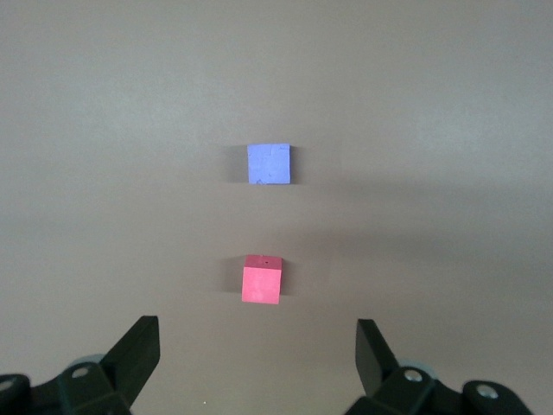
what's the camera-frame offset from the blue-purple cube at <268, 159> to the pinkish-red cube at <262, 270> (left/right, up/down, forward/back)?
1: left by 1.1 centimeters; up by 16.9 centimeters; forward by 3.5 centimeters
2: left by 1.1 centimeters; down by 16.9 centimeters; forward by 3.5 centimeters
2: left by 1.1 centimeters; down by 16.9 centimeters; forward by 3.5 centimeters
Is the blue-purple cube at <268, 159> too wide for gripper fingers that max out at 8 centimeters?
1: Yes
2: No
2: No
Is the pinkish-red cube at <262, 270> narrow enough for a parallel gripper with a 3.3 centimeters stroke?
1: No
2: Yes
1: No
